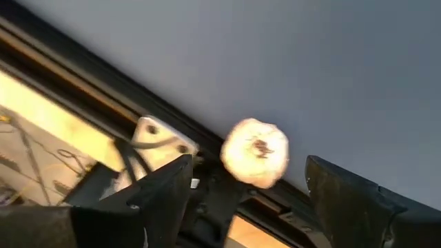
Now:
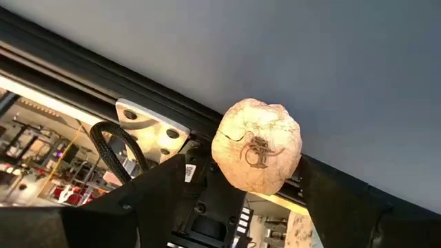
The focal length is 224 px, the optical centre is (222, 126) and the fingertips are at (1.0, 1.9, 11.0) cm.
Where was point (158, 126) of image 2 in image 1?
[173, 141]
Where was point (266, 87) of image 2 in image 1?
[263, 108]
